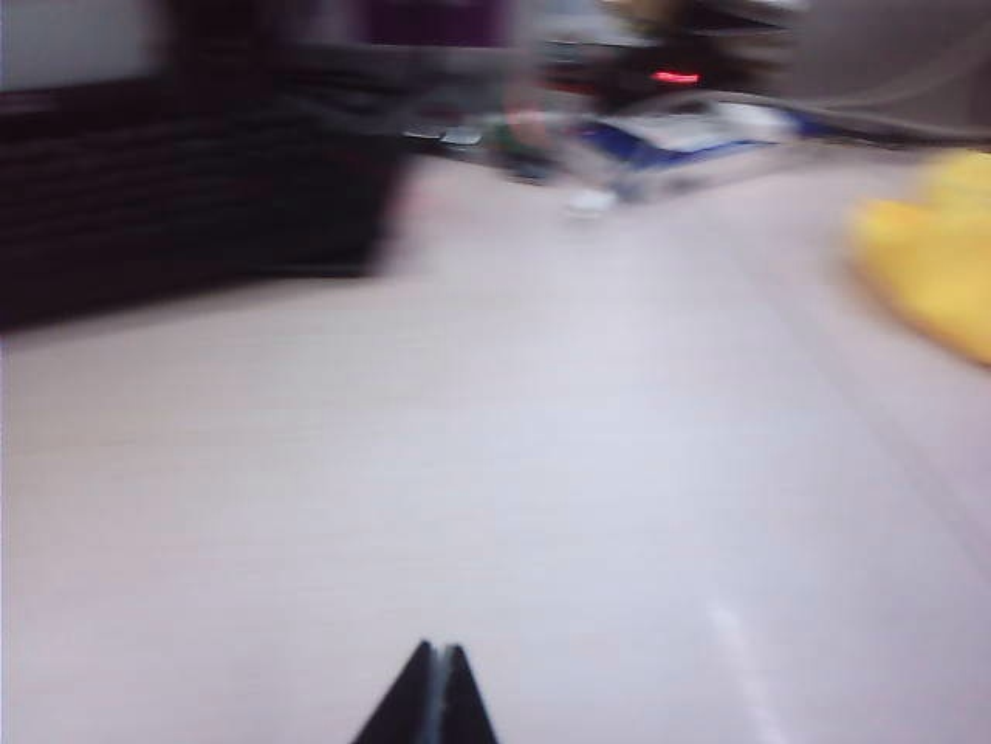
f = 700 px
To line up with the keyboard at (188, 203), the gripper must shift left.
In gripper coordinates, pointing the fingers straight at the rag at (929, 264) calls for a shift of 231mm right and 52mm down.
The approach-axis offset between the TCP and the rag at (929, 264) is 295mm.
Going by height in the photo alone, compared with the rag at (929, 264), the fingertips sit lower.
